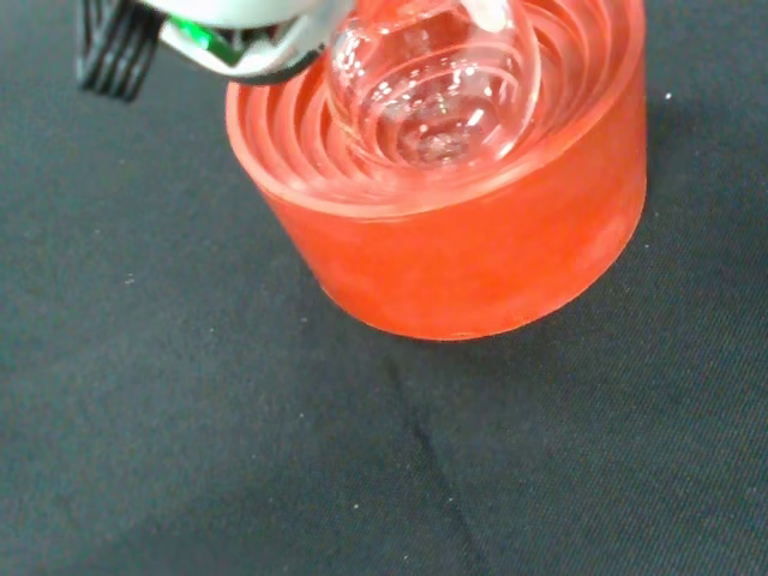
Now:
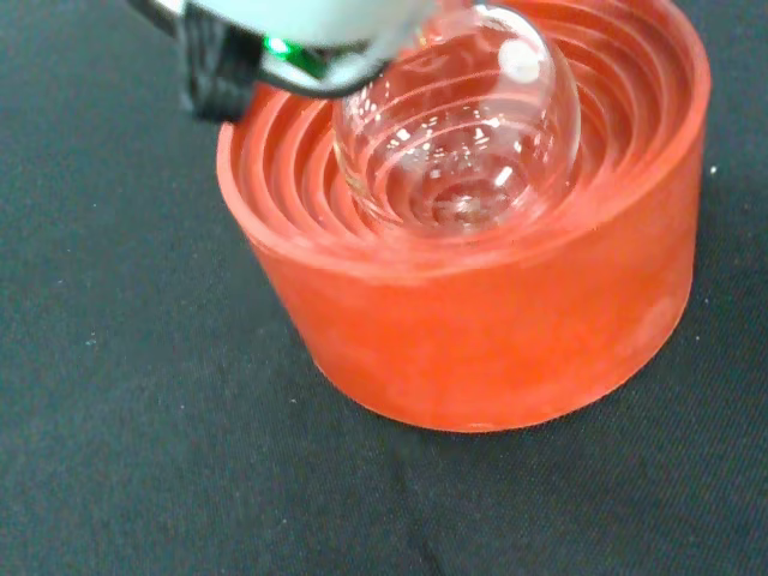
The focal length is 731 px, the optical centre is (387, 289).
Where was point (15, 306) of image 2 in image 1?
[60, 254]
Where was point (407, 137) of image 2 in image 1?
[388, 88]
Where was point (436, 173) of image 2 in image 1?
[416, 119]
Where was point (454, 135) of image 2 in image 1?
[431, 83]
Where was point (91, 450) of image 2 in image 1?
[138, 370]
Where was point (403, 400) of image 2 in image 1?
[395, 311]
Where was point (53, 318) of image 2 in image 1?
[94, 263]
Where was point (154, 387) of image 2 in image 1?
[186, 315]
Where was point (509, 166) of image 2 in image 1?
[480, 108]
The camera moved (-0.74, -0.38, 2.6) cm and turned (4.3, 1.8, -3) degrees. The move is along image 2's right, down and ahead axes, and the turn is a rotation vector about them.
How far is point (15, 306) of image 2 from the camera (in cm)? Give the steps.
In image 1: (60, 254)
Lens distortion: small
With the camera's turn undone = (60, 254) rotated by (-4.3, -1.8, 3) degrees = (33, 291)
Parallax in x = 33 − 15 = 18 px
Pixels from centre = 33 − 387 = -354 px
Depth = (focal length × move right − pixels from centre × move ahead) ÷ parallax = (731 × (-0.74) − (-354) × 2.6) ÷ 18 = (-540.94 − (-920.4)) ÷ 18 = 379.46 ÷ 18 = 21.1 cm
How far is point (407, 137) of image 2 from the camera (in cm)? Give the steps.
In image 1: (388, 88)
Lens distortion: small
With the camera's turn undone = (388, 88) rotated by (-4.3, -1.8, 3) degrees = (374, 146)
Parallax in x = 374 − 407 = -33 px
Pixels from centre = 374 − 387 = -13 px
Depth = (focal length × move right − pixels from centre × move ahead) ÷ parallax = (731 × (-0.74) − (-13) × 2.6) ÷ (-33) = (-540.94 − (-33.8)) ÷ (-33) = -507.14 ÷ (-33) = 15.4 cm
